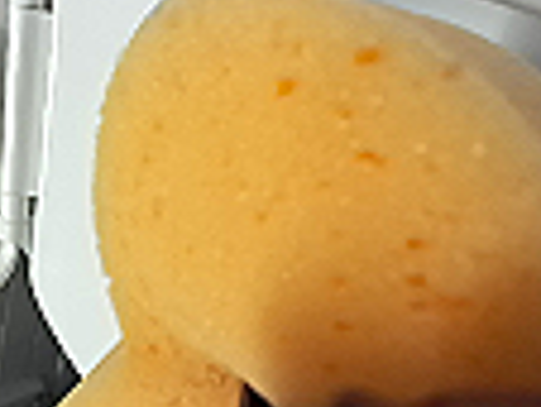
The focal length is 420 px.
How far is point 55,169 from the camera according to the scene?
0.274 meters

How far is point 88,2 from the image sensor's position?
234mm

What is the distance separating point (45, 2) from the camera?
247 mm

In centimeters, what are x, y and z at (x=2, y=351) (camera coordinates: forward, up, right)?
(73.7, -28.3, -50.8)

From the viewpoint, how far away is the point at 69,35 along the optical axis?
24.6cm

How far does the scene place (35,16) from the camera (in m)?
0.246

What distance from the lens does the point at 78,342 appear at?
11.19 inches

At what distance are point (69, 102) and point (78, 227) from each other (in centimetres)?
8.4

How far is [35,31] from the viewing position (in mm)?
248

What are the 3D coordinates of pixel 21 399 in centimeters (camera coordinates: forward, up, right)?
(81.1, -40.9, -51.6)

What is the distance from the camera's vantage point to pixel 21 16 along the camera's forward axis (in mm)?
244

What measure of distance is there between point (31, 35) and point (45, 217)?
0.124 metres

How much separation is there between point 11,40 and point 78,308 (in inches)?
7.32

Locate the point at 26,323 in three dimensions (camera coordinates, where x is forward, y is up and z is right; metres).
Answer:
(0.751, -0.231, -0.467)

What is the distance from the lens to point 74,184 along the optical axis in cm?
27.0

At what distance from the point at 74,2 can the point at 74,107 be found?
0.208ft
